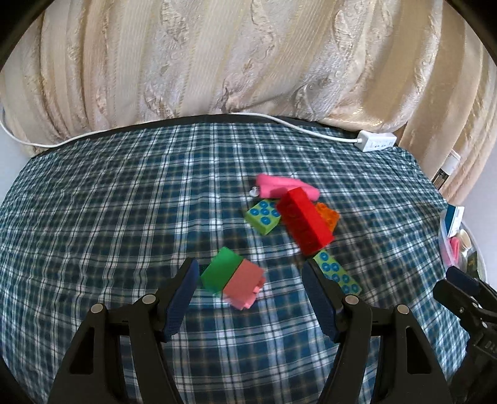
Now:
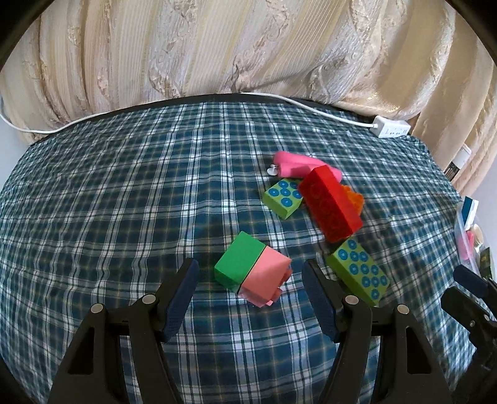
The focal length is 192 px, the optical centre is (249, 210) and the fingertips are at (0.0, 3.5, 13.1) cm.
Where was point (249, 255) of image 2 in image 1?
[229, 266]
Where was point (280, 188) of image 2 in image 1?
[261, 208]
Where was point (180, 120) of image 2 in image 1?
[173, 142]
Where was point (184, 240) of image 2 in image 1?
[177, 254]
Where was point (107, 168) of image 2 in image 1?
[108, 188]
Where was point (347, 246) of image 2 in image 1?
[320, 258]
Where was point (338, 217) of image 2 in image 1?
[310, 233]
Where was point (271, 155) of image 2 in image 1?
[255, 176]
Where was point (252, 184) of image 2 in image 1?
[237, 204]
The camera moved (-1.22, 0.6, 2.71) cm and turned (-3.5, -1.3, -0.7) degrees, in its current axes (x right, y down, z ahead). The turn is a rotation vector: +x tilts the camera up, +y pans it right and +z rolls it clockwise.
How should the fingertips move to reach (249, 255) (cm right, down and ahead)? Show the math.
In image 1: (229, 266)
Lens distortion: small
Without the rotation = (229, 266) rotated by (3.5, 1.3, 0.7) degrees = (233, 253)
Shift in x = 233 - 249 = -16 px
Pixels from centre = 233 - 249 = -16 px
Depth = (focal length * move right - pixels from centre * move ahead) / shift = (192 * (-1.22) - (-16) * 2.71) / (-16) = (-234.24 - (-43.36)) / (-16) = -190.88 / (-16) = 11.9 cm
Right of the camera = (x - centre x) * depth / focal length = (249 - 249) * 11.9 / 192 = 0.0 cm
Down from the camera = (y - centre y) * depth / focal length = (255 - 210) * 11.9 / 192 = 2.8 cm
From the fingertips = (right, down, depth) - fingertips = (0.0, 2.8, 11.9) - (0.0, 3.5, 13.1) = (0.0, -0.7, -1.2) cm
Between the fingers? yes
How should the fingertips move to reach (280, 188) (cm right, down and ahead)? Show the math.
In image 1: (261, 208)
Lens distortion: too large to triangulate
Depth by eye ≈ 17.8 cm
Right of the camera = (x - centre x) * depth / focal length = (280 - 249) * 17.8 / 192 = 2.9 cm
Down from the camera = (y - centre y) * depth / focal length = (188 - 210) * 17.8 / 192 = -2.0 cm
From the fingertips = (right, down, depth) - fingertips = (2.9, -2.0, 17.8) - (0.0, 3.5, 13.1) = (2.9, -5.5, 4.7) cm
Between the fingers? no
